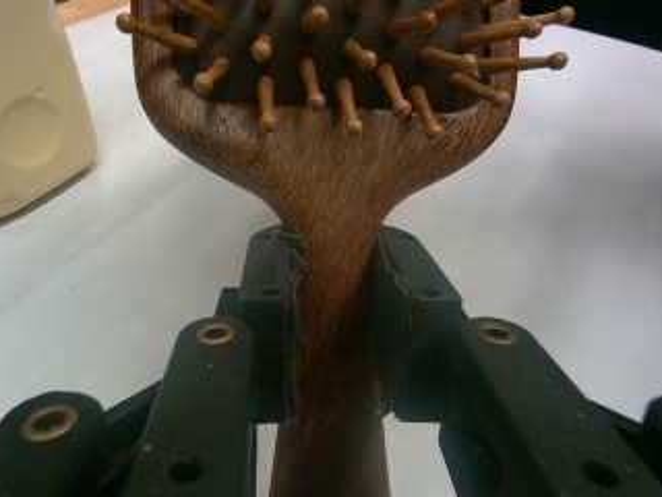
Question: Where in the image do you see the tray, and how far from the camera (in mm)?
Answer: I can't find the tray in this picture.

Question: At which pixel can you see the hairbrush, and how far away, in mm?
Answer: <336, 156>, 83 millimetres

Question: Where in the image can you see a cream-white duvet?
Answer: I can't tell, because I don't see any cream-white duvet.

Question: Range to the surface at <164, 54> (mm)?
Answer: Around 77 millimetres.

